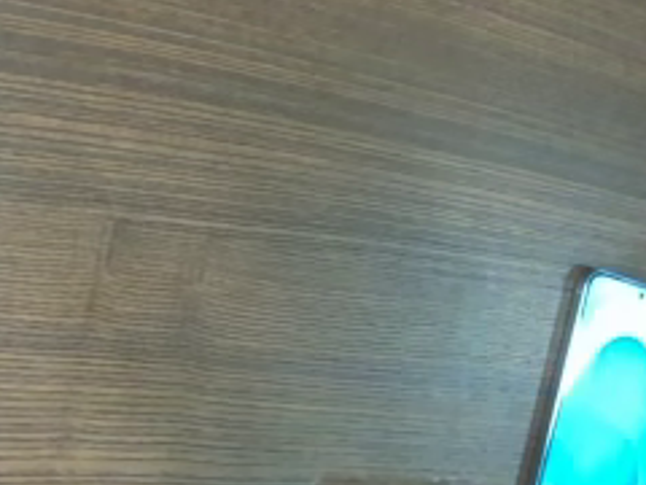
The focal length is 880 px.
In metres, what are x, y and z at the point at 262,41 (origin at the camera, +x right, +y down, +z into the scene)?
(-0.024, -0.080, 0.340)

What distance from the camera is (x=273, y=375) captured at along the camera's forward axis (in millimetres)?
357

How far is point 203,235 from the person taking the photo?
338 millimetres

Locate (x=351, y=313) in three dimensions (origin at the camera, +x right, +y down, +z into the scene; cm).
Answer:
(1.2, 2.9, 36.9)

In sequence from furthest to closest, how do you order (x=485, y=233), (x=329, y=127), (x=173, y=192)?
(x=485, y=233), (x=329, y=127), (x=173, y=192)

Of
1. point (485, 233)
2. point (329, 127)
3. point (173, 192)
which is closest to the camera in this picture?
point (173, 192)

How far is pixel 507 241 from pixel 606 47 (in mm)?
109

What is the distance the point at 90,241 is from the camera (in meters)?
0.320

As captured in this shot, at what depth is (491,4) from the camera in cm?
38.4

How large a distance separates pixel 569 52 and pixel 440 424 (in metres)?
0.181

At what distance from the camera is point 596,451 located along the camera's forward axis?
0.426m

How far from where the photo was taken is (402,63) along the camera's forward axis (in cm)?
36.8

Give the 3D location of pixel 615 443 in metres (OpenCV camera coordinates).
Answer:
(0.140, 0.095, 0.430)

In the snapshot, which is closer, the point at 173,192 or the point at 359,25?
the point at 173,192

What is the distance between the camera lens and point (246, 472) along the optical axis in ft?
1.167

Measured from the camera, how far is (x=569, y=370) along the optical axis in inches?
16.38

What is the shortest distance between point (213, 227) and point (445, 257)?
0.353 feet

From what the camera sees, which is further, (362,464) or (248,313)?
(362,464)

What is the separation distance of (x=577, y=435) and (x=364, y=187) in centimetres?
16.1

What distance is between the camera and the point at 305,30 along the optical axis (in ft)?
1.139

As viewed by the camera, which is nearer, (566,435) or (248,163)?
(248,163)

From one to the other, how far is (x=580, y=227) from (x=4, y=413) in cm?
26.6

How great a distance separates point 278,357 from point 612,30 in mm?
225
